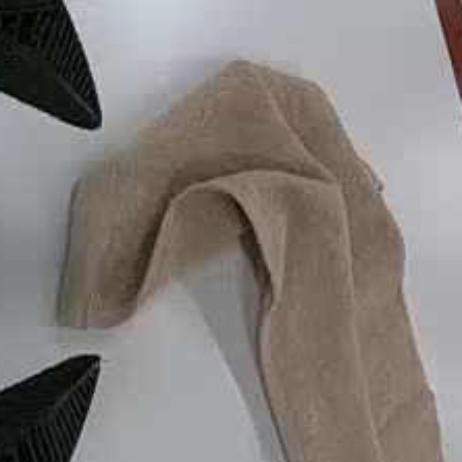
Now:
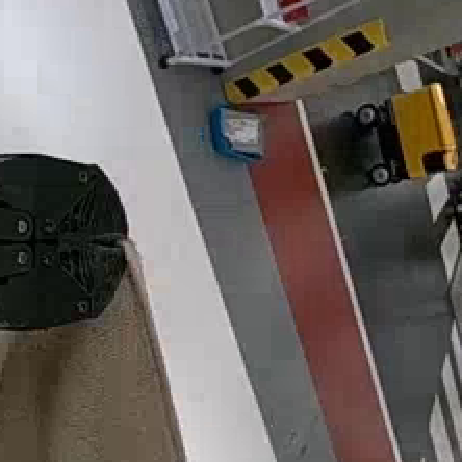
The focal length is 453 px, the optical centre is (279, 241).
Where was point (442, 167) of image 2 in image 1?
out of view
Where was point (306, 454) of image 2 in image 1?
hidden
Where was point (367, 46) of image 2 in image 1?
out of view
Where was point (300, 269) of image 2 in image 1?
hidden
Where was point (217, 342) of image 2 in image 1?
[458, 143]
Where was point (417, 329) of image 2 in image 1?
out of view
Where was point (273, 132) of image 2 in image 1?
out of view
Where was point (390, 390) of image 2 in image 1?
out of view
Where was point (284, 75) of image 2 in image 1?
out of view
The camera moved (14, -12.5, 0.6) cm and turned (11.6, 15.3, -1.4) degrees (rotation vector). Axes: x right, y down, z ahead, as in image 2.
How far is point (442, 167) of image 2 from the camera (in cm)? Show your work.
Match in image 1: out of view, so can't triangulate
Depth by eye ≈ 380.5 cm
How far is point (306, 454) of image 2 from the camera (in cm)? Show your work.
Match in image 1: hidden, so can't triangulate
Depth by eye ≈ 225.9 cm
